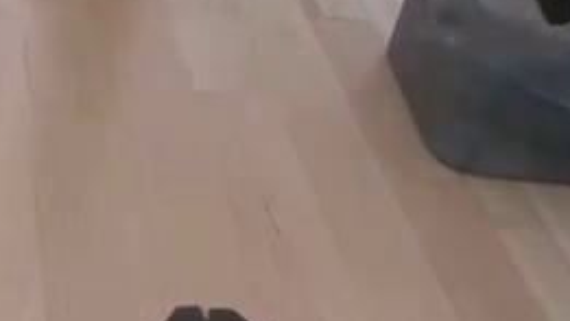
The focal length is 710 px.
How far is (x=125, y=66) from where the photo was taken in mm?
405

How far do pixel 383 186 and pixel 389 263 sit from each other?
54 mm

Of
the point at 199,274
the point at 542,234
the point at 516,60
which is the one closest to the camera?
the point at 199,274

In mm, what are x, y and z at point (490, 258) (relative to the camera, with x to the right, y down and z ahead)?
(101, 50, 380)

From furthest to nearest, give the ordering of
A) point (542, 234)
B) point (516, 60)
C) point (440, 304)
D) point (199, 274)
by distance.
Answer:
point (542, 234) → point (516, 60) → point (440, 304) → point (199, 274)

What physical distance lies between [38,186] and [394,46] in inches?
9.97

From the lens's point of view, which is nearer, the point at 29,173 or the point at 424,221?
the point at 29,173

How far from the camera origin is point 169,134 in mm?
374

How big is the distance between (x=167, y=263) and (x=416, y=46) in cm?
21.8

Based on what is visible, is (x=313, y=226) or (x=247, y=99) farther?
(x=247, y=99)

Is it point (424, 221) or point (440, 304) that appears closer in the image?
point (440, 304)

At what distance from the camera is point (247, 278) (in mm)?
321

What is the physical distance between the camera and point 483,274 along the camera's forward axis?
37.1 cm

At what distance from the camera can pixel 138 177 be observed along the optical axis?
1.131 ft

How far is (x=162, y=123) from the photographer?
38.0 centimetres

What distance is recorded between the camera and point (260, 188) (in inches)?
14.42

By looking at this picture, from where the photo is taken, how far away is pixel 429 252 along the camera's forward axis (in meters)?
0.371

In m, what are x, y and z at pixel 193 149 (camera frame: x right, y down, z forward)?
(-0.048, -0.006, 0.371)

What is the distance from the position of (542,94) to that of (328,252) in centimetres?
13.6

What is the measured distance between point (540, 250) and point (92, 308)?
0.239m

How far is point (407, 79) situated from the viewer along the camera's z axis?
1.508 feet

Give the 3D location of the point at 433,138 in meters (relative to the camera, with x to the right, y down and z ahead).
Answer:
(0.081, -0.011, 0.427)
